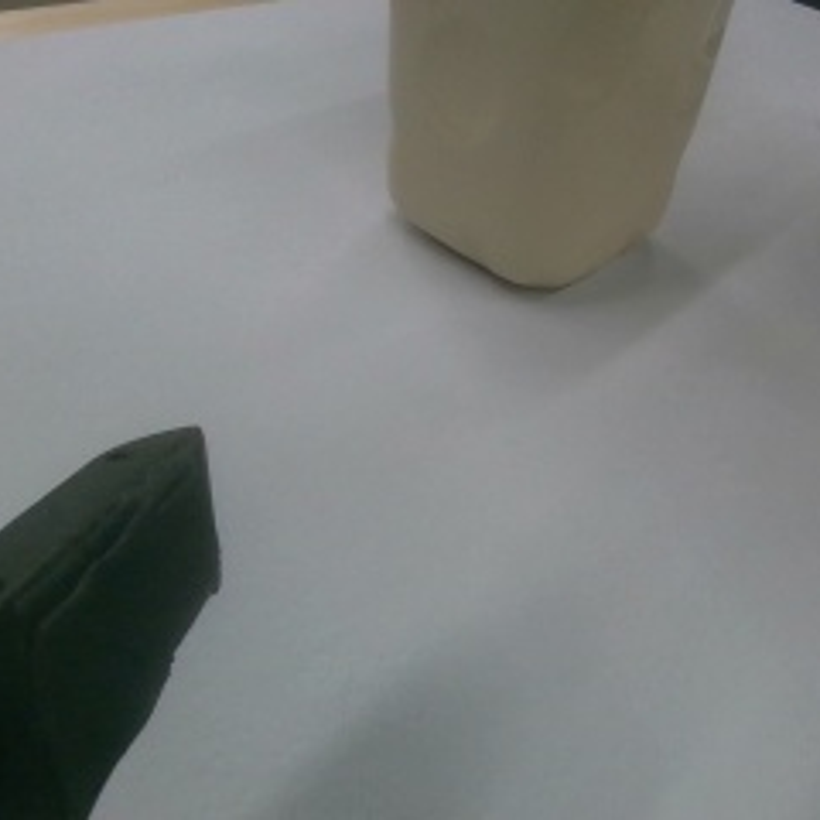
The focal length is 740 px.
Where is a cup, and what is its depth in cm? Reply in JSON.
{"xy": [544, 117], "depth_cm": 19.6}
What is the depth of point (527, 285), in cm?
23.6
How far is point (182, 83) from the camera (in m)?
0.33
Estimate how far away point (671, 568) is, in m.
0.17
